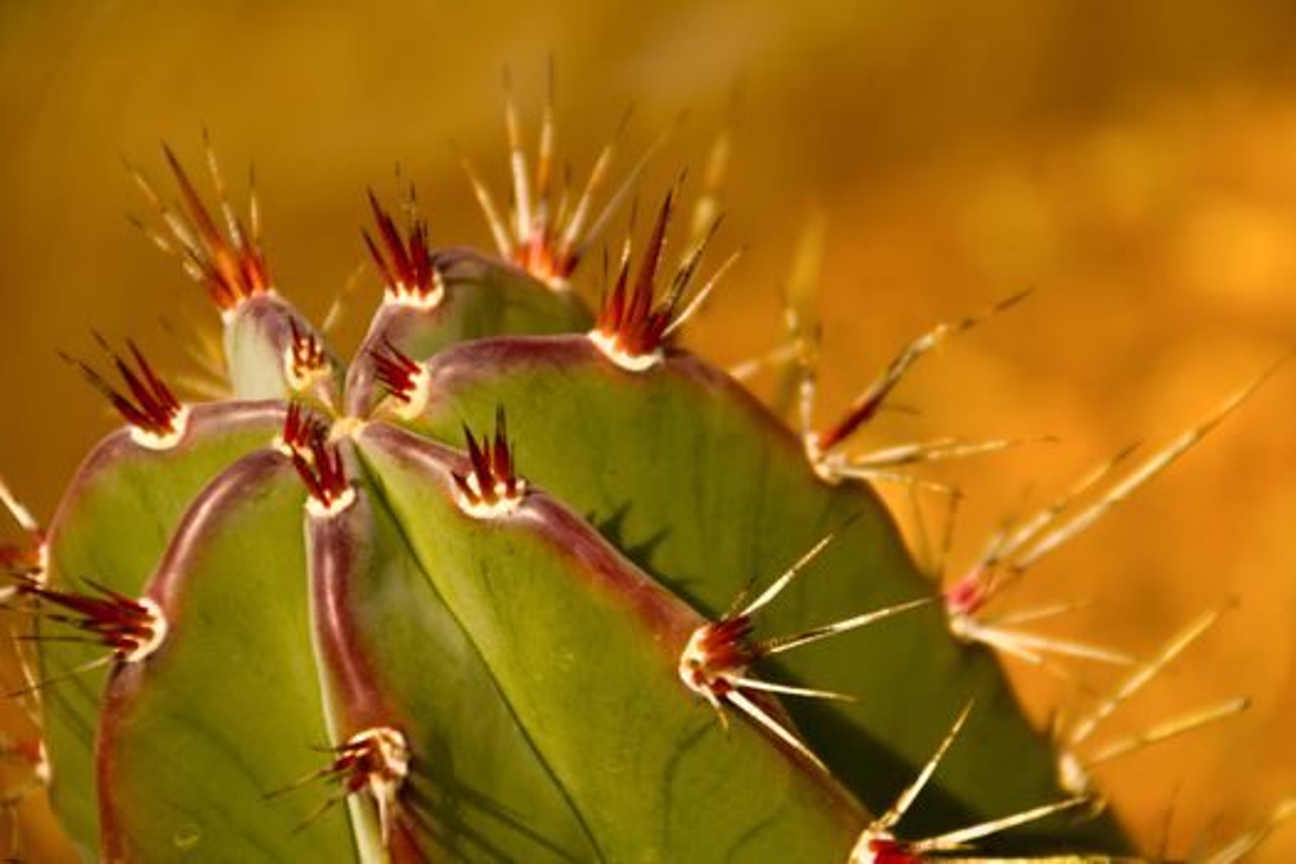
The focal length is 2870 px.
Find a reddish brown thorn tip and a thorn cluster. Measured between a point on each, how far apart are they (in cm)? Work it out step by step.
Reddish brown thorn tip: at (643, 302), depth ≈ 28.1 cm
Thorn cluster: at (739, 652), depth ≈ 25.5 cm
Difference across the image ≈ 3.3 cm
Depth difference = 28.1 - 25.5 = 2.6 cm
Total distance = √(difference across the image² + depth difference²) = √(3.3² + 2.6²) = 4.2 cm
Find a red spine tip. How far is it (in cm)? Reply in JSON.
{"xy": [490, 470], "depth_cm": 25.6}
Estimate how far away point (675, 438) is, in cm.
28.6
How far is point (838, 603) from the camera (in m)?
0.302
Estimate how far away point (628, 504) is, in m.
0.282
